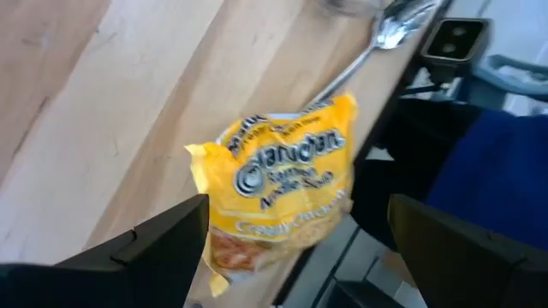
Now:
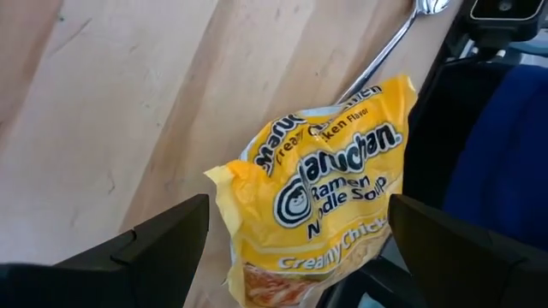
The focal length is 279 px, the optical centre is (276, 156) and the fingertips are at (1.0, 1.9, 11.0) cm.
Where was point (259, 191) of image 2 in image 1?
[224, 166]
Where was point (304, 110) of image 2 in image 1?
[271, 114]
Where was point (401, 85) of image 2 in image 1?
[348, 101]
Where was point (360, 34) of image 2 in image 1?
[324, 60]
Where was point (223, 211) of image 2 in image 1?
[195, 175]
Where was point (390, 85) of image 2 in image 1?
[340, 101]
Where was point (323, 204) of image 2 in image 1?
[277, 187]
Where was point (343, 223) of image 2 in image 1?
[295, 206]
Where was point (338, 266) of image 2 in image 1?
[287, 239]
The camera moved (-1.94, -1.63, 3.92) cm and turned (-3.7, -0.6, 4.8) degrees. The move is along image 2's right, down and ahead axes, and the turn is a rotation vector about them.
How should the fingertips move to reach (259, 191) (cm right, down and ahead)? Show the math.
Same point in image 1: (224, 166)
Lens distortion: small
Without the rotation = (224, 166) rotated by (3.7, 0.6, -4.8) degrees = (227, 152)
Shift in y = 152 − 191 = -39 px
Pixels from centre = 152 − 156 = -4 px
Depth = (focal length × move down − pixels from centre × move ahead) / shift = (279 × (-1.63) − (-4) × 3.92) / (-39) = (-454.77 − (-15.68)) / (-39) = -439.09 / (-39) = 11.3 cm
Right of the camera = (x − centre x) × depth / focal length = (259 − 276) × 11.3 / 279 = -0.7 cm
Down from the camera = (y − centre y) × depth / focal length = (191 − 156) × 11.3 / 279 = 1.4 cm
From the fingertips = (right, down, depth) − fingertips = (-0.7, 1.4, 11.3) − (1.0, 1.9, 11.0) = (-1.7, -0.5, 0.3) cm
Between the fingers? yes
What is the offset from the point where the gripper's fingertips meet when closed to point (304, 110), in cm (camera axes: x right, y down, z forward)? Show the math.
Same point in image 1: (271, 114)
Lens distortion: small
Without the rotation = (271, 114) rotated by (3.7, 0.6, -4.8) degrees = (270, 96)
Shift in x = 270 − 304 = -34 px
Pixels from centre = 270 − 276 = -6 px
Depth = (focal length × move right − pixels from centre × move ahead) / shift = (279 × (-1.94) − (-6) × 3.92) / (-34) = (-541.26 − (-23.52)) / (-34) = -517.74 / (-34) = 15.2 cm
Right of the camera = (x − centre x) × depth / focal length = (304 − 276) × 15.2 / 279 = 1.5 cm
Down from the camera = (y − centre y) × depth / focal length = (110 − 156) × 15.2 / 279 = -2.5 cm
From the fingertips = (right, down, depth) − fingertips = (1.5, -2.5, 15.2) − (1.0, 1.9, 11.0) = (0.5, -4.4, 4.2) cm
Between the fingers? no
